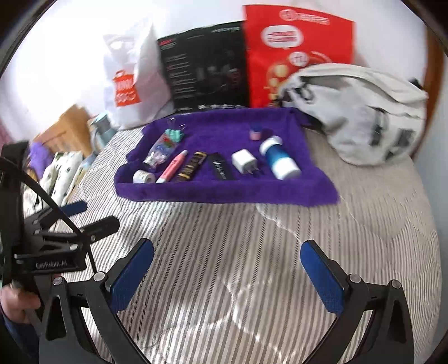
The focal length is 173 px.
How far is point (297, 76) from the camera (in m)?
0.241
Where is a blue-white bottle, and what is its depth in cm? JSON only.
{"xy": [280, 160], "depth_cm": 24.1}
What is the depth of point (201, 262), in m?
0.206
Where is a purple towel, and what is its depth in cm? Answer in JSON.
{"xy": [195, 193], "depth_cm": 24.4}
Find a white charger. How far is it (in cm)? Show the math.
Pixel: (244, 161)
Opposite edges: (235, 152), (253, 171)
Span in pixels = sqrt((253 - 235)^2 + (171 - 152)^2) = 26 px
Actual span ≈ 4.1 cm
Distance = focal length * actual span / span in pixels = 173 * 4.1 / 26 = 27.3 cm
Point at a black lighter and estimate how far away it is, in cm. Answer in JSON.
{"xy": [222, 170], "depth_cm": 27.4}
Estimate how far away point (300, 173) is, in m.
0.232
